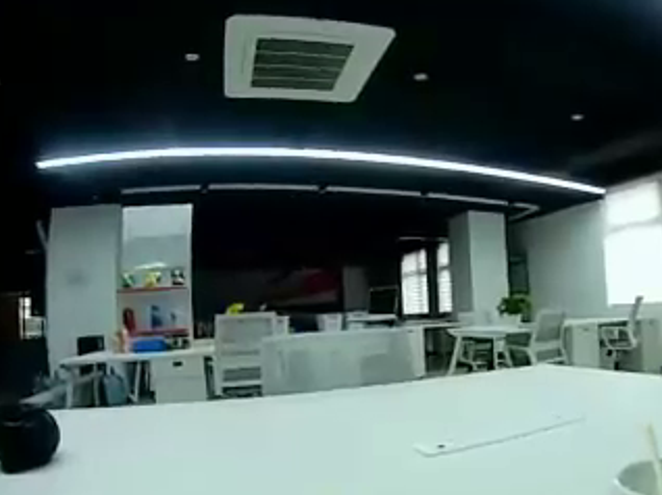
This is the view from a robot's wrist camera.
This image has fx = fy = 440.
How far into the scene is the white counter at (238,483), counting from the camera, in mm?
Roughly 482 millimeters.
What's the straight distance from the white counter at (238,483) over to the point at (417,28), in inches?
Roughly 101.0 inches.
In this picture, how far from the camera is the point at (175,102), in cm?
Roughly 312.9 centimeters.
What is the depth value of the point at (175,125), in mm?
Roughly 3478 millimeters.
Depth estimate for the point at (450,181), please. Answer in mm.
Roughly 5449 millimeters.
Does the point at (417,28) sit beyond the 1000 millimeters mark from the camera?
Yes.
